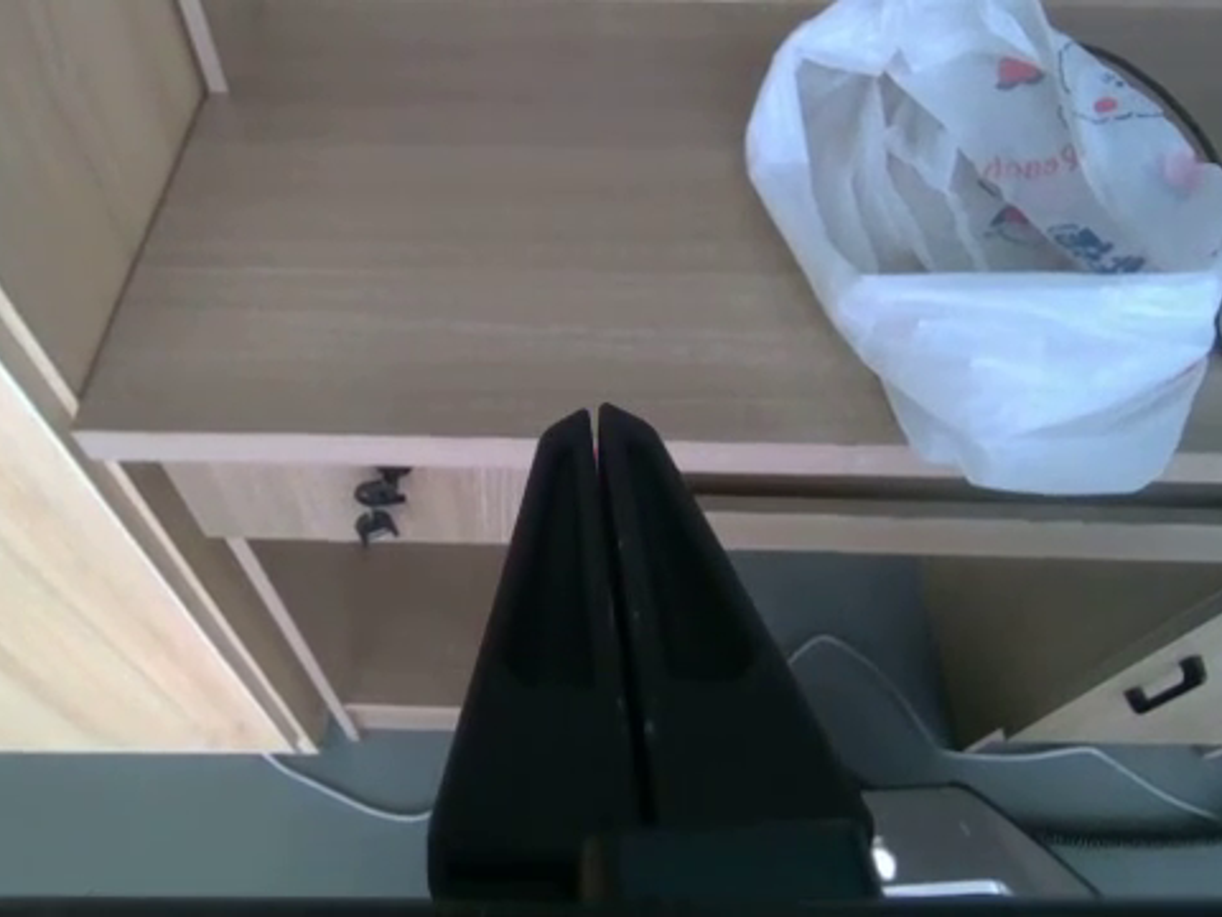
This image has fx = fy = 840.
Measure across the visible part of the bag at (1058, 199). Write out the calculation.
Actual size ≈ 23.0 cm
Edges: (843, 337), (1180, 122)
Size in the image = sqrt((1180 - 843)^2 + (337 - 122)^2) = 400 px
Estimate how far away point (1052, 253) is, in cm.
52.6
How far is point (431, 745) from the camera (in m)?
1.085
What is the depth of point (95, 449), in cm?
48.0
